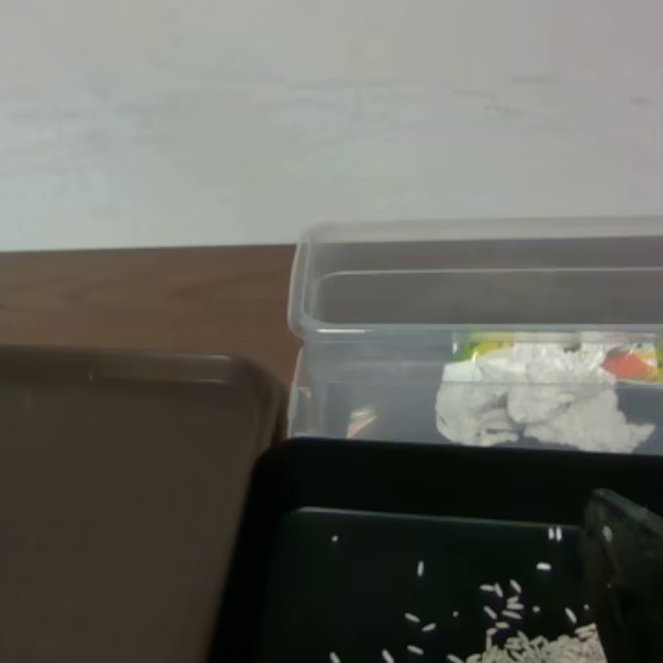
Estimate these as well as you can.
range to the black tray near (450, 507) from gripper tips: 23cm
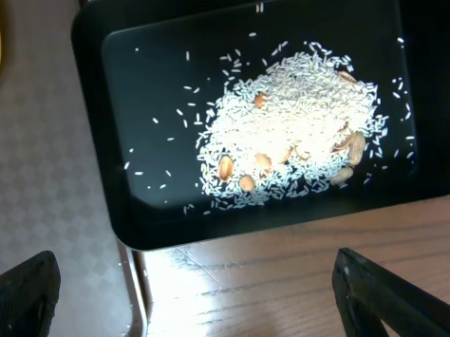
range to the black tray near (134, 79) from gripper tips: 20cm
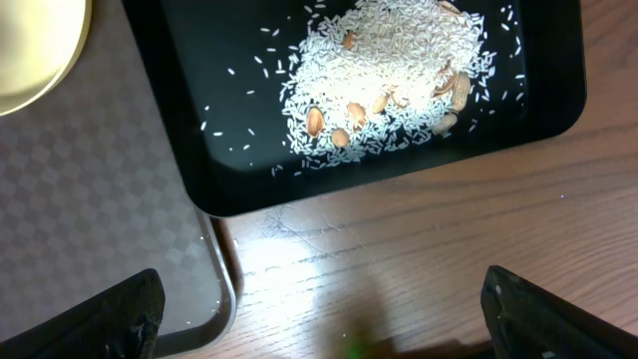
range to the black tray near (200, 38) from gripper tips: 21cm
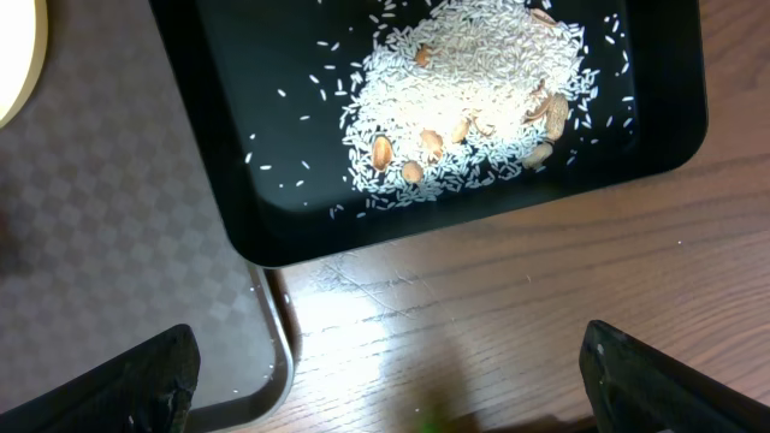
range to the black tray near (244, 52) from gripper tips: 21cm
